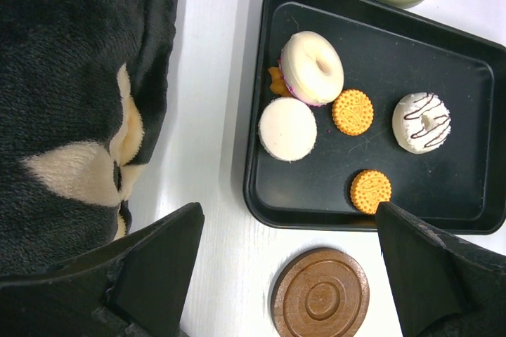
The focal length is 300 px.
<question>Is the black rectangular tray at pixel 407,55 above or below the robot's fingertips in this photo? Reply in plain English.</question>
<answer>The black rectangular tray at pixel 407,55 appears above the robot's fingertips in the photo.</answer>
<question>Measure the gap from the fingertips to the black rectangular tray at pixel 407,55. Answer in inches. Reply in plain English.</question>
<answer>The black rectangular tray at pixel 407,55 sits 11.5 in from the gripper's fingertips.</answer>
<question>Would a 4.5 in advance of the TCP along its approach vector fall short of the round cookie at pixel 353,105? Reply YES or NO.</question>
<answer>YES</answer>
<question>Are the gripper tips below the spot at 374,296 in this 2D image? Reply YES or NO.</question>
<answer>NO.</answer>
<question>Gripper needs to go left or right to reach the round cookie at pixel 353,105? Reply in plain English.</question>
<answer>With respect to the fingers, the round cookie at pixel 353,105 is located on the right.</answer>
